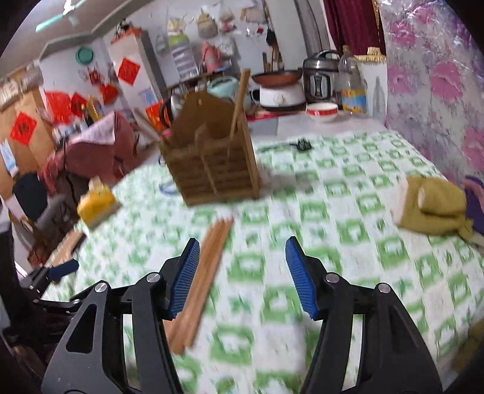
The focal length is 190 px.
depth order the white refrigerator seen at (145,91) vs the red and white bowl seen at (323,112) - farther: The white refrigerator.
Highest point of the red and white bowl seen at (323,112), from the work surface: 46 mm.
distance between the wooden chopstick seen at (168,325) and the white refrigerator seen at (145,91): 2640 mm.
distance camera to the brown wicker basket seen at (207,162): 295 mm.
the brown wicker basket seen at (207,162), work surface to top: 174 mm.
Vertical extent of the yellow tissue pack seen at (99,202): 82 mm.
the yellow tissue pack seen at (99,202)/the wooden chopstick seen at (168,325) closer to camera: The wooden chopstick.
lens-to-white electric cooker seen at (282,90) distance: 720 mm.
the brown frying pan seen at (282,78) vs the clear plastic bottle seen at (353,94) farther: The brown frying pan.
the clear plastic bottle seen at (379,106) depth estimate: 583 mm.
